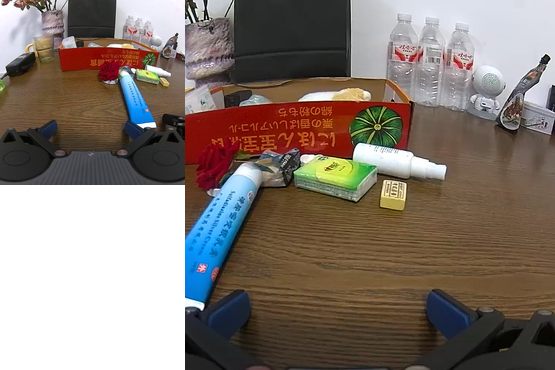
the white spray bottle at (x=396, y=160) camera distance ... 272 mm
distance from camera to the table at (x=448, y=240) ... 204 mm
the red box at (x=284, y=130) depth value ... 291 mm
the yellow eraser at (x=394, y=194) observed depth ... 234 mm
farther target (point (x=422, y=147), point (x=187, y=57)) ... point (x=187, y=57)
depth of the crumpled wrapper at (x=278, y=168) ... 247 mm
